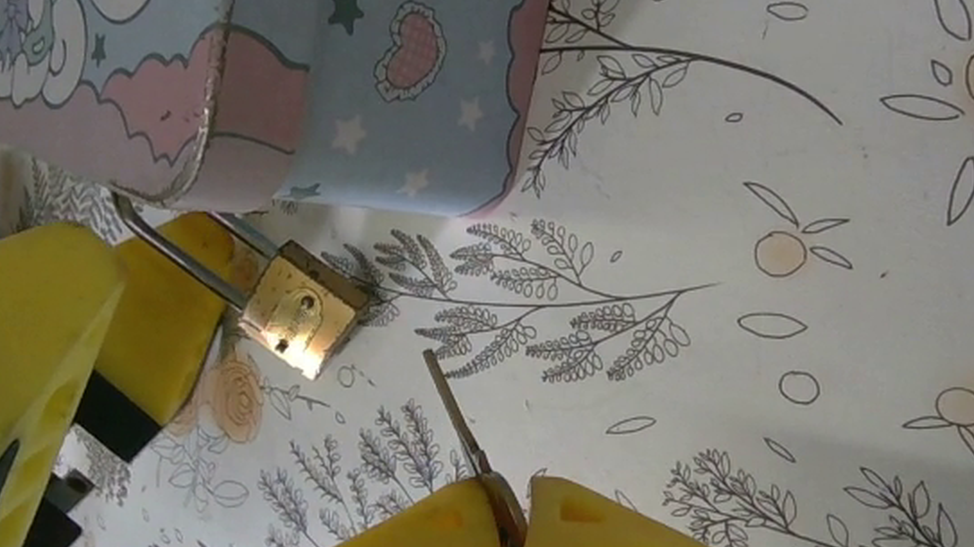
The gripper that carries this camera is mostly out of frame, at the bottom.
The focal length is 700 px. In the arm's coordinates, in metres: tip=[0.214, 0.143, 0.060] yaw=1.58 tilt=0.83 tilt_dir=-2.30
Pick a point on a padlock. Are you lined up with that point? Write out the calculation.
Padlock: pixel (300, 312)
Spot straight below the gripper: (670, 457)
Gap right in the image ≈ -0.089 m
Gap up in the image ≈ 0.028 m
Image right, in the arm's axes = (cos(yaw), sin(yaw)) = (cos(1.58), sin(1.58)) = (-0.009, 1.000)
Image up, in the arm's axes = (-sin(yaw), cos(yaw)) = (-1.000, -0.009)
Move = gap right * image right + gap up * image up = -0.089 * (-0.009, 1.000) + 0.028 * (-1.000, -0.009) = (-0.027, -0.089) m
Goal = tip + move = (0.214, 0.143) + (-0.027, -0.089) = (0.187, 0.054) m
Length of the move = sqrt((-0.027)^2 + (-0.089)^2) = 0.093 m
Lined up (within 0.02 m)? 0.093 >= 0.02, so no
